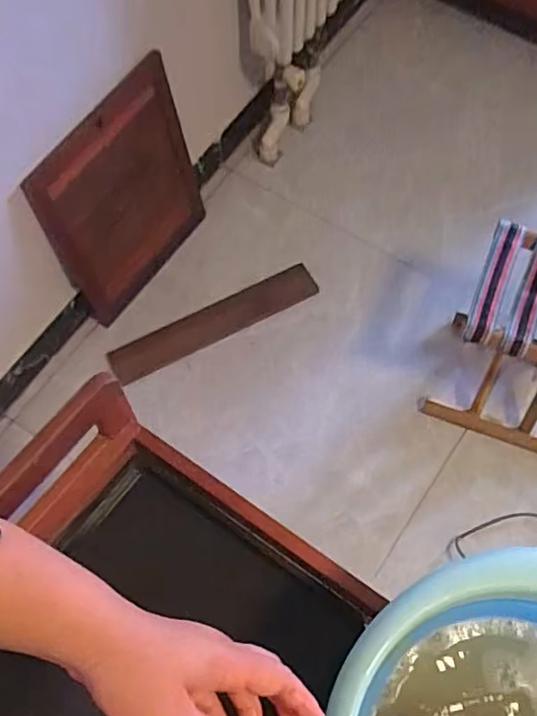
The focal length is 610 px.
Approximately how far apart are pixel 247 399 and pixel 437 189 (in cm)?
72.2

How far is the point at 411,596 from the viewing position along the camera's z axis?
0.406 m

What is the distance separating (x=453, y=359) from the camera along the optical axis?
1303 millimetres

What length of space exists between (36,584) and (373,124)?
1578 millimetres

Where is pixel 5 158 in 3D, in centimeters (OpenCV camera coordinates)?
(-41.9, -29.7, 108.5)

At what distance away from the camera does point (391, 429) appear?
1.259m

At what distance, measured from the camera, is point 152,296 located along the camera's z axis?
1.400 meters

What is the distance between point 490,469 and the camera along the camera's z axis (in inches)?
47.83

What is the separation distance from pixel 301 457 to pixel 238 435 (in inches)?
5.74

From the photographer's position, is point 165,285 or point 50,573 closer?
point 50,573

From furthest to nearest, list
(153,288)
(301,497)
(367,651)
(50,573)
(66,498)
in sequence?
1. (153,288)
2. (301,497)
3. (66,498)
4. (367,651)
5. (50,573)

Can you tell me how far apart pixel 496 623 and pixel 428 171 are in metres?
1.381

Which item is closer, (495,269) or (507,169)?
(495,269)

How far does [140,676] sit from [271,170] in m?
1.470

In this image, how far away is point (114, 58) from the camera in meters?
1.337

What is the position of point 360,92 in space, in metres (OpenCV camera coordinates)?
(0.226, -0.607, 1.681)

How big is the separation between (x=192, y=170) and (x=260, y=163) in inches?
7.15

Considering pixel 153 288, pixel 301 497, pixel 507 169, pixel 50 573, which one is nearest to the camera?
pixel 50 573

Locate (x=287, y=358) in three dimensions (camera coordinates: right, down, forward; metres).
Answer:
(0.042, 0.016, 1.341)

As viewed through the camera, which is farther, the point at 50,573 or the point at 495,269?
the point at 495,269

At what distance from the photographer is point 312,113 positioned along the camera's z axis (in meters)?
1.648

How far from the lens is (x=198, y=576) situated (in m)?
0.537

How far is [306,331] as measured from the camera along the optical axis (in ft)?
4.481
